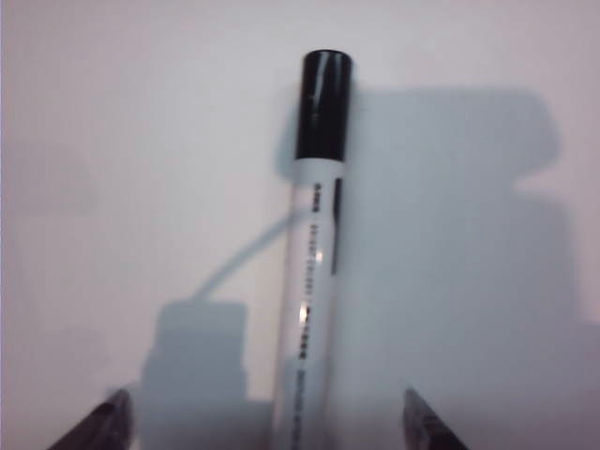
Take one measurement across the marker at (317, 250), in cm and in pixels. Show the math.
Real size ≈ 1.4 cm
Opposite edges: (288, 248), (336, 252)
Apparent size = √((336 − 288)² + (252 − 248)²) = 48 px
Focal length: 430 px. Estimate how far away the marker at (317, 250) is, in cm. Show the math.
Distance from the camera = focal length × real size ÷ apparent size = 430 × 1.4 ÷ 48 = 12.5 cm
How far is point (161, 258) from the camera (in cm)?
14.8
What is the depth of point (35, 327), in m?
0.154
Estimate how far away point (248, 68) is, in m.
0.148
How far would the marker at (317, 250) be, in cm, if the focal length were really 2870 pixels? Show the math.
Distance from the camera = focal length × real size ÷ apparent size = 2870 × 1.4 ÷ 48 = 83.7 cm
